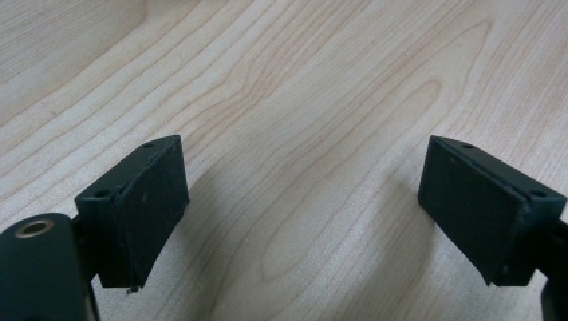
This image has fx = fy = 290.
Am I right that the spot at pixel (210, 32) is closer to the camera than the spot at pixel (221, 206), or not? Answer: nope
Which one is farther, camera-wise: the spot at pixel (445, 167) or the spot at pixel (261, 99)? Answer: the spot at pixel (261, 99)
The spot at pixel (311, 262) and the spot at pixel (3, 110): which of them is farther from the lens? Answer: the spot at pixel (3, 110)
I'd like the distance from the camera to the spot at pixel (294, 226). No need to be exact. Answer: 10cm
